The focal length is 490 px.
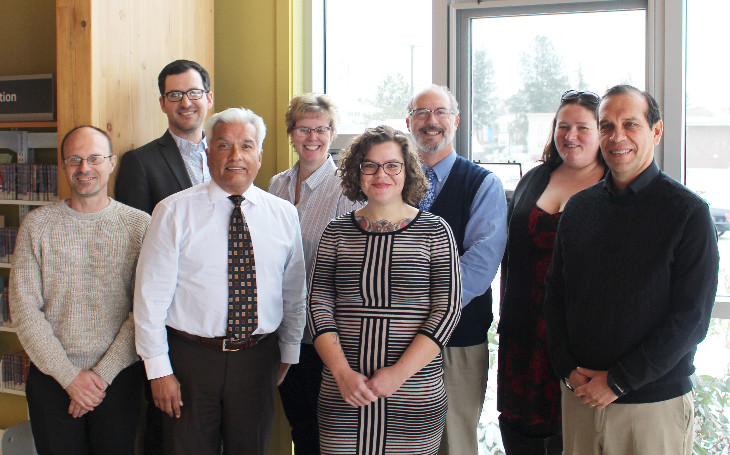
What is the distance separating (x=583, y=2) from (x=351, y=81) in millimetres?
1384

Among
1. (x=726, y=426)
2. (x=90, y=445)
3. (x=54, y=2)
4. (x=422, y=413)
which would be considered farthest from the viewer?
(x=54, y=2)

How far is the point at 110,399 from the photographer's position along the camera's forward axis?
1893mm

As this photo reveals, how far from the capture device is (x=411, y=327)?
161 centimetres

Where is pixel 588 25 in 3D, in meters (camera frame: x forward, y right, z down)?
(2.63, 1.21, -1.09)

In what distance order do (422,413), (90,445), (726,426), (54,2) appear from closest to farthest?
(422,413)
(90,445)
(726,426)
(54,2)

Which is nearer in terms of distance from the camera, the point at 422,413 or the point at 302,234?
the point at 422,413

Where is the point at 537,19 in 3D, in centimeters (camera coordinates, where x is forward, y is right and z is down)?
(271, 96, -116)

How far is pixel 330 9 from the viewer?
124 inches

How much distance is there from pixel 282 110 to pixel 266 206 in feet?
3.81

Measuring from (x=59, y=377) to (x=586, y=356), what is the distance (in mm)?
1861

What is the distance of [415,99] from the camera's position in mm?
2135

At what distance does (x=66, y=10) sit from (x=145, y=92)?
0.47 m

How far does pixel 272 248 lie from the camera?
185 centimetres

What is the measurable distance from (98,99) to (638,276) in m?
2.22

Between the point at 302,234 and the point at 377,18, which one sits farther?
the point at 377,18

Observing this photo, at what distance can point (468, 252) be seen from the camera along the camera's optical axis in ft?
6.19

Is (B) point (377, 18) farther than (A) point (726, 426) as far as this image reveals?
Yes

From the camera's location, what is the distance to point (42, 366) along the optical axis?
5.91 feet

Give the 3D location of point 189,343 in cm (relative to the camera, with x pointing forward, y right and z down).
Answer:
(175, -63, 42)

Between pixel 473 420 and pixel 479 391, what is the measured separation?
121mm

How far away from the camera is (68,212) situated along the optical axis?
6.20 ft

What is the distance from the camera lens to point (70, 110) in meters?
2.14
